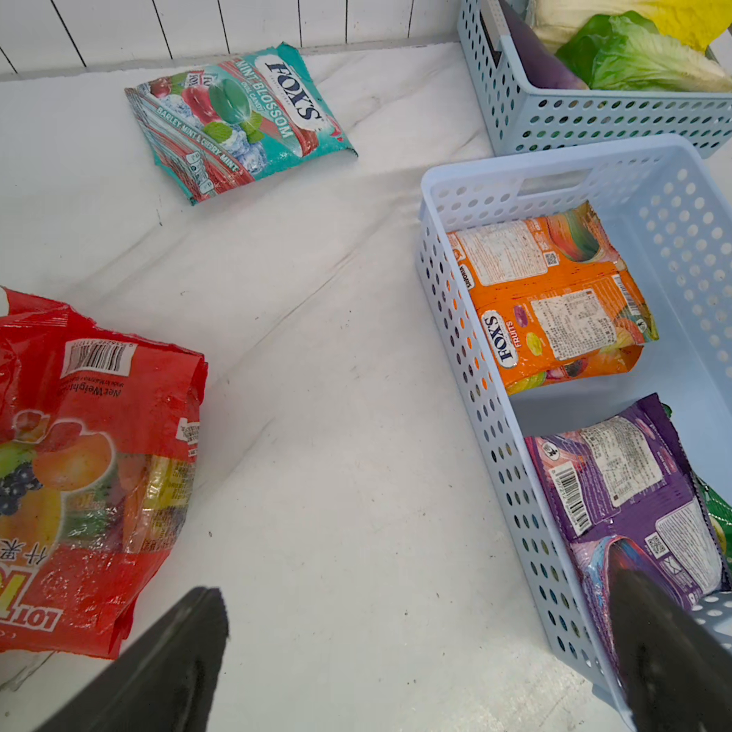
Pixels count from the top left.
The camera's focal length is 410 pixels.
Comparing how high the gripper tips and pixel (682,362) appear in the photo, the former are lower.
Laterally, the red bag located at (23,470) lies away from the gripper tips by 7.4 in left.
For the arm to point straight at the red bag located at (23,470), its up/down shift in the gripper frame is 1.9 in down.
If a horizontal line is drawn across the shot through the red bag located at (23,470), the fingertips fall below it.
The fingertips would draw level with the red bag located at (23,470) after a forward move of 4.0 in.
